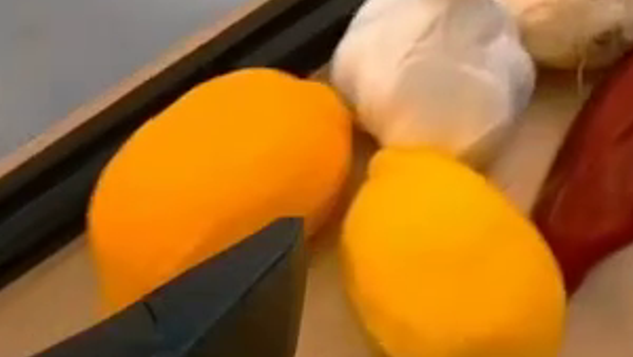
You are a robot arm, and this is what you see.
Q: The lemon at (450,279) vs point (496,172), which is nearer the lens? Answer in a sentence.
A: The lemon at (450,279) is nearer the lens.
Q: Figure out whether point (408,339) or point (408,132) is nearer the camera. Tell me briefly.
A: Looks like point (408,339).
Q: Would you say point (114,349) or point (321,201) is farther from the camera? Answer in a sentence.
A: Point (321,201) is deeper.
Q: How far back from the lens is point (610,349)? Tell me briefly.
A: Close to 18.4 centimetres.
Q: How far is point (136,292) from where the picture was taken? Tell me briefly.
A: 16.8 centimetres.
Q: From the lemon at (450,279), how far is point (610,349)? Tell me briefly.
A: Just about 6.5 centimetres.
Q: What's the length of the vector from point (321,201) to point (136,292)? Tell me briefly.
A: Roughly 4.9 centimetres.
